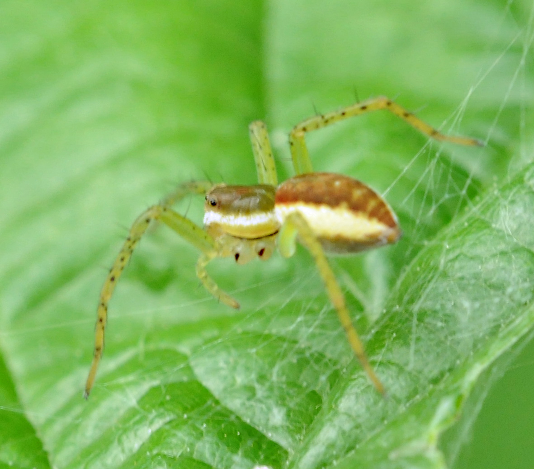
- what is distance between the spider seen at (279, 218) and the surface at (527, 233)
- 1.2 cm
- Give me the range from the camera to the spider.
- 4.3 cm
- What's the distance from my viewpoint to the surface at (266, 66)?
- 5.1 cm
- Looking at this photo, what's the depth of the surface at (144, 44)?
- 5.2 cm
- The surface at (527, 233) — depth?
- 3.5 cm
